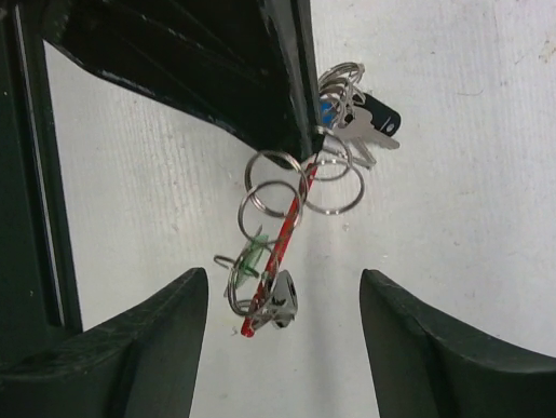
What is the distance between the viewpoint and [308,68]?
0.123m

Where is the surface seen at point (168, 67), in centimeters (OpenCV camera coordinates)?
(-3.1, -4.0, 12.1)

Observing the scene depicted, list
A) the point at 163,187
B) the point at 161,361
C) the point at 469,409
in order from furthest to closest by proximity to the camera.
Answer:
the point at 163,187 → the point at 161,361 → the point at 469,409

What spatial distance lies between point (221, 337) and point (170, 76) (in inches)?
8.47

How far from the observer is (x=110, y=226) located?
0.989ft

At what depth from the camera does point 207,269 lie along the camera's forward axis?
29.8 cm

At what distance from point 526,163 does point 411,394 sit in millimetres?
257

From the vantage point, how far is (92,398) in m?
0.063

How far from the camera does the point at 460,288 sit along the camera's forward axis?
0.289m

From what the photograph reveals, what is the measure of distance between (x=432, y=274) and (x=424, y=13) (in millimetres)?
181

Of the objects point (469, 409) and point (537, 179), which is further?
point (537, 179)

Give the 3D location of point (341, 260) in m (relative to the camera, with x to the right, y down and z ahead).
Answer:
(0.044, 0.036, 0.293)

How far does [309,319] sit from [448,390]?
0.753 feet

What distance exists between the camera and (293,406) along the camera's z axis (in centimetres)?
29.3

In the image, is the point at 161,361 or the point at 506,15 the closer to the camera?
the point at 161,361

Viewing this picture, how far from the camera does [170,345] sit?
10.4cm

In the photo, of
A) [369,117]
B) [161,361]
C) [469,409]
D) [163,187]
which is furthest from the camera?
[163,187]

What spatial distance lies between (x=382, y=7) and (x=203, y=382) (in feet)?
0.953

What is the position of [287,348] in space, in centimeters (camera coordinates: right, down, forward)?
(0.7, 9.8, 29.4)

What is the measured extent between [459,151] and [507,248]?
76 mm

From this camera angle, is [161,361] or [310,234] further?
[310,234]

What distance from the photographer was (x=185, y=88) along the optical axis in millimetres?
126

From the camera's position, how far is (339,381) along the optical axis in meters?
0.292
